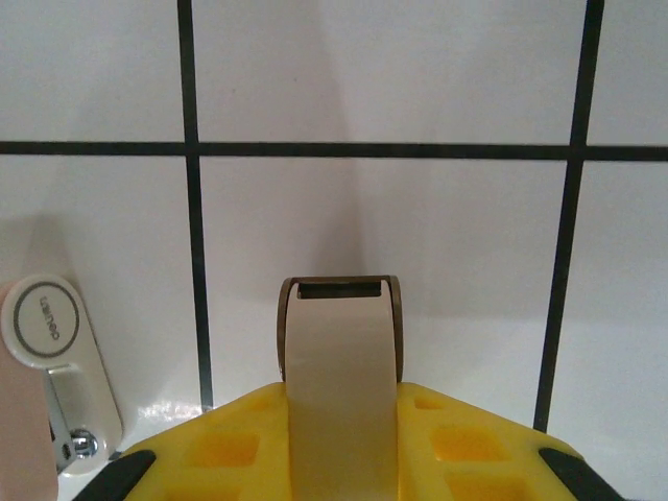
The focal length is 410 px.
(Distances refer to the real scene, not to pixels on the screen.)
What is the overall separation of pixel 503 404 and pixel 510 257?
4.3 cm

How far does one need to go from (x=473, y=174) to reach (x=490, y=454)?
0.067 meters

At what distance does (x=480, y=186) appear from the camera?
10.6 centimetres

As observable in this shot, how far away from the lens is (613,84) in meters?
0.098

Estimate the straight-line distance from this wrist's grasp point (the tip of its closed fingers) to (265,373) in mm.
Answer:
39

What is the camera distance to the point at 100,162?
116 millimetres

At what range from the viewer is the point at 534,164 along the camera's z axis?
0.340ft

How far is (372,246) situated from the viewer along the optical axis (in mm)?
113

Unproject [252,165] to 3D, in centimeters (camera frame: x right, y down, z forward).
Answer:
(-2.2, -2.4, 11.2)

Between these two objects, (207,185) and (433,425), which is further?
(207,185)

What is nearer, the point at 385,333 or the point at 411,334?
the point at 385,333

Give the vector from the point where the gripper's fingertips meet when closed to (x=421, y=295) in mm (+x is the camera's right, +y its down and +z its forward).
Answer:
(22, -23, 21)

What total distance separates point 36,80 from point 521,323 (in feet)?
0.492

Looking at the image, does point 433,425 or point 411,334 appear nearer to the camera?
point 433,425

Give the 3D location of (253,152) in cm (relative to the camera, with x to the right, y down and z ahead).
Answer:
(-2.2, -2.7, 11.1)

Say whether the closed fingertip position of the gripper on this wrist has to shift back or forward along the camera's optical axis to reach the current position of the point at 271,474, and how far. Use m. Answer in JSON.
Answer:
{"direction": "back", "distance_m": 0.035}

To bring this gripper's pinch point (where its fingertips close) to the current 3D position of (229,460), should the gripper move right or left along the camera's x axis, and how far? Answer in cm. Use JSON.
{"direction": "left", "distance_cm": 2.0}

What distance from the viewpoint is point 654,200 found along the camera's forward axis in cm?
10.2

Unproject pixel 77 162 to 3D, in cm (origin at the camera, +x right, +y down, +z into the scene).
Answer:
(-7.3, -2.7, 11.7)

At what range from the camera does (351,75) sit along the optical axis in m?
0.104

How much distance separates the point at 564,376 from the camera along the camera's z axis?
0.114 meters

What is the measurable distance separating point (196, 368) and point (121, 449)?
0.042 meters

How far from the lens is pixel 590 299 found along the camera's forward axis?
0.109m

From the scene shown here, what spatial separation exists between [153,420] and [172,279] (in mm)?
49
